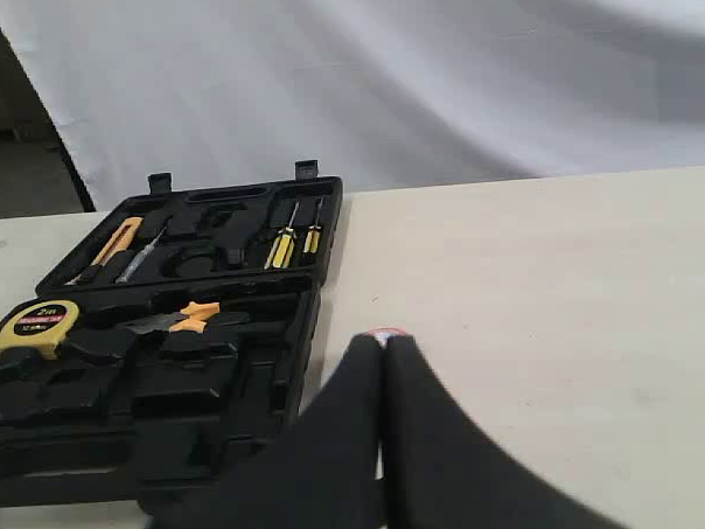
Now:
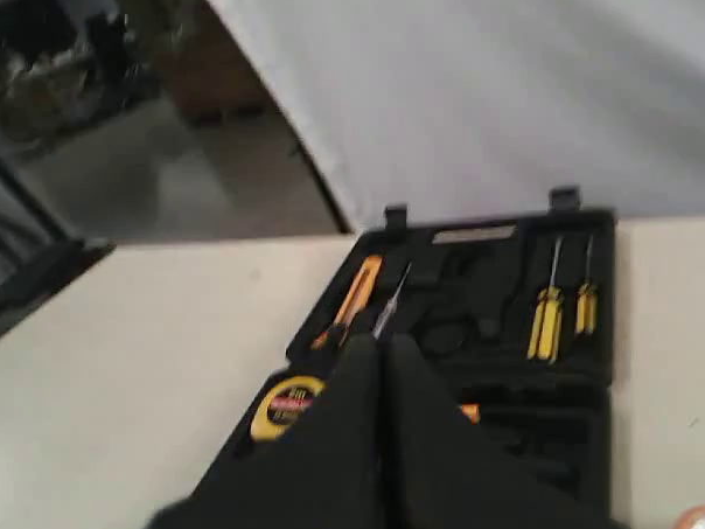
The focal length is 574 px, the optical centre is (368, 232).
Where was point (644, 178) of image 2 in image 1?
[376, 186]
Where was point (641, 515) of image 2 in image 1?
[335, 352]
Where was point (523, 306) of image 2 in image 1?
[264, 243]
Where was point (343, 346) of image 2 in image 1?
[98, 278]
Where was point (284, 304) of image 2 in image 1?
[34, 262]
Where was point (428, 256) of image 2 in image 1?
[187, 214]
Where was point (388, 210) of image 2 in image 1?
[153, 177]
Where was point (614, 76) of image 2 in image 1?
[351, 98]
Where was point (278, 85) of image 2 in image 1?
[38, 79]
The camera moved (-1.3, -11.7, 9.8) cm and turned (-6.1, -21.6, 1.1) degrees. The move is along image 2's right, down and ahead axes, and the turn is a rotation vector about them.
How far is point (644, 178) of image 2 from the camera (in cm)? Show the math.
In image 1: (376, 186)
Lens distortion: small
Corrected for the turn = (376, 186) rotated by (6.1, 21.6, -1.1) degrees = (605, 114)
Parallax in y = 114 - 178 = -64 px
Pixels from centre = 114 - 232 = -118 px
Depth = (focal length × move down - pixels from centre × move ahead) / parallax = (574 × (-11.7) - (-118) × 9.8) / (-64) = (-6715.8 - (-1156.4)) / (-64) = -5559.4 / (-64) = 86.9 cm
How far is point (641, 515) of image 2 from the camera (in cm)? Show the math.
In image 1: (335, 352)
Lens distortion: small
Corrected for the turn = (335, 352) rotated by (6.1, 21.6, -1.1) degrees = (559, 292)
Parallax in y = 292 - 515 = -223 px
Pixels from centre = 292 - 232 = 60 px
Depth = (focal length × move down - pixels from centre × move ahead) / parallax = (574 × (-11.7) - 60 × 9.8) / (-223) = (-6715.8 - 588) / (-223) = -7303.8 / (-223) = 32.8 cm
